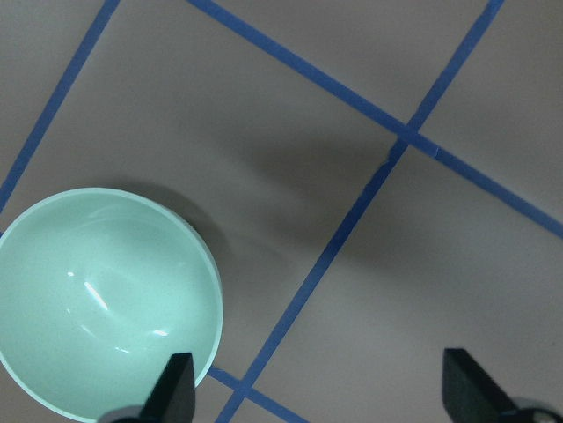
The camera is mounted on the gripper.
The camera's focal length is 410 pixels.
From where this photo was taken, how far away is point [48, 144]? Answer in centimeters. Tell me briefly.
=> Maybe 30.6 cm.
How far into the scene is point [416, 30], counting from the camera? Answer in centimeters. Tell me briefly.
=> The camera is 29.0 cm from point [416, 30].
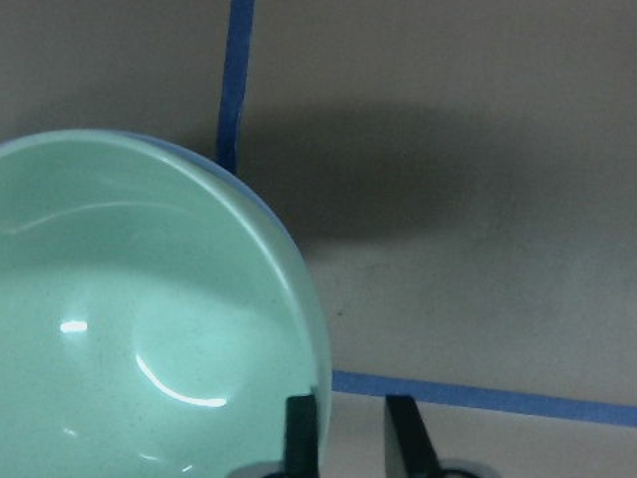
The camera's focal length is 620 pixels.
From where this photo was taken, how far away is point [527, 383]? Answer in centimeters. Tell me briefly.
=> Maybe 29.1 cm.
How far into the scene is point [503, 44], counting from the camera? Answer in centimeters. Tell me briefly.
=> The camera is 26.6 cm from point [503, 44].
